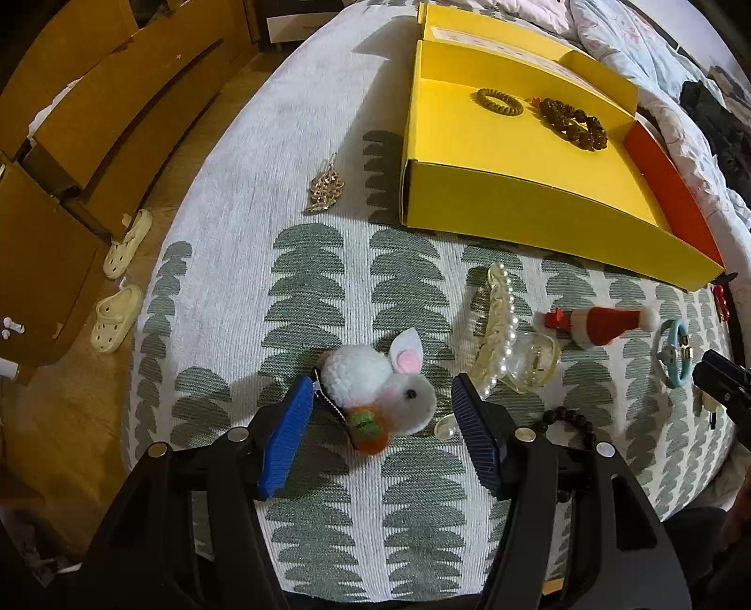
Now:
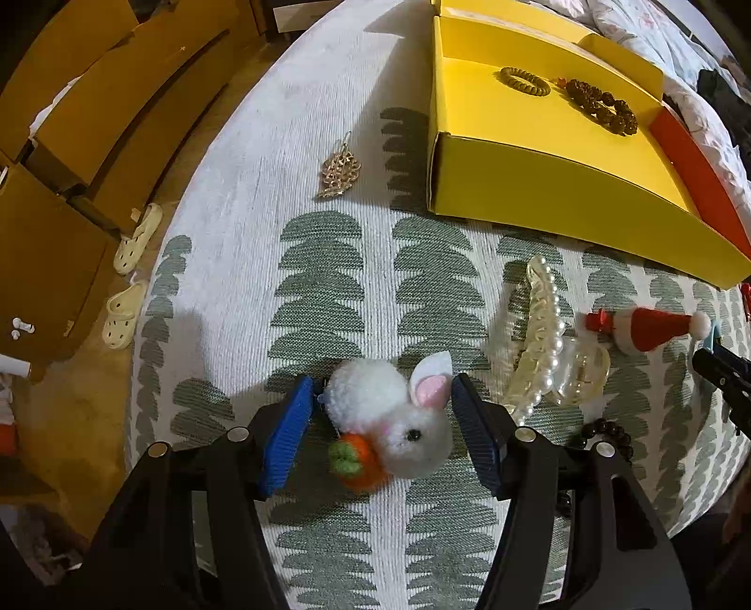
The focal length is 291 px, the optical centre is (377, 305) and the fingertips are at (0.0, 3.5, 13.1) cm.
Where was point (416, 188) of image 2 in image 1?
[391, 204]
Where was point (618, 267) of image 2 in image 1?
[577, 272]
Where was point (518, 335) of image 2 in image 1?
[479, 331]
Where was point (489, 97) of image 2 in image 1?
[463, 119]
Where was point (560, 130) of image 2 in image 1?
[529, 148]
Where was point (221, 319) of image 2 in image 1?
[220, 316]
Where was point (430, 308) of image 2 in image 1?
[401, 306]
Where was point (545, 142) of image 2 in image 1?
[512, 161]
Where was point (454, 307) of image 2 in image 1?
[421, 306]
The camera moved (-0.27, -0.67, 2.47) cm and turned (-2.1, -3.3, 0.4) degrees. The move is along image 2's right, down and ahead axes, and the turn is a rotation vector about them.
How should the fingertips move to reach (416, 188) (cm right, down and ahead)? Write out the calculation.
Same point in image 1: (391, 204)
Lens distortion: small
With the camera's turn undone = (391, 204) rotated by (2.1, 3.3, -0.4) degrees = (407, 191)
Parallax in x = 407 - 416 = -9 px, too small to triangulate
Depth: about 15.7 cm
Right of the camera: about 2.3 cm
Down from the camera: about -6.8 cm
From the fingertips = (right, down, depth) - fingertips = (2.3, -6.8, 15.7) - (0.0, 3.5, 13.1) = (2.3, -10.3, 2.6) cm
Is that point where the fingertips would close? no
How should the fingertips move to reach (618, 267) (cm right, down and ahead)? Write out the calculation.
Same point in image 1: (577, 272)
Lens distortion: too large to triangulate
Depth: about 14.5 cm
Right of the camera: about 16.4 cm
Down from the camera: about -2.6 cm
From the fingertips = (right, down, depth) - fingertips = (16.4, -2.6, 14.5) - (0.0, 3.5, 13.1) = (16.4, -6.1, 1.4) cm
Is that point where the fingertips would close? no
